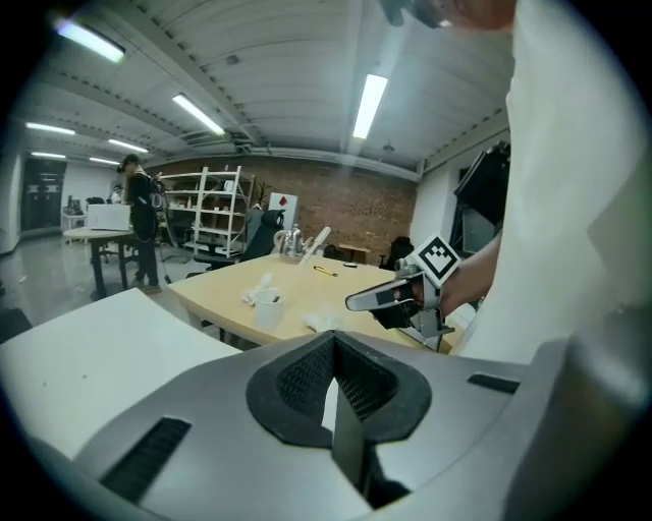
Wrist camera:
Prompt: Which has more distance from the camera: the tissue located at (x=320, y=322) or the cup located at (x=268, y=304)?
Response: The tissue.

Prompt: I'm wondering how far point (x=462, y=269) is from the cup located at (x=268, y=304). Answer in metres. A rough figure will do.
Response: 0.4 meters.

Prompt: Judge whether point (x=462, y=269) lies more than 0.39 meters away from the camera. Write 1 for yes and 0 for no.
Response: 0

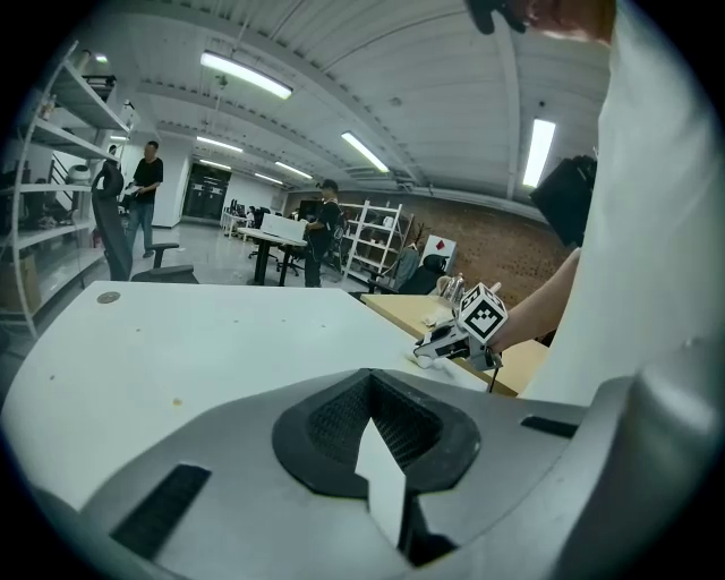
Prompt: Which has more distance from the camera: point (x=301, y=232) or point (x=391, y=147)?
Response: Point (x=391, y=147).

Prompt: I'm wondering how far point (x=509, y=259) is from point (x=391, y=147). Answer in metres. A rough figure will do.
Response: 3.0 meters.

Prompt: Judge whether point (x=465, y=255) lies more than 1 meter away from the camera. Write 1 for yes and 0 for no.
Response: 1

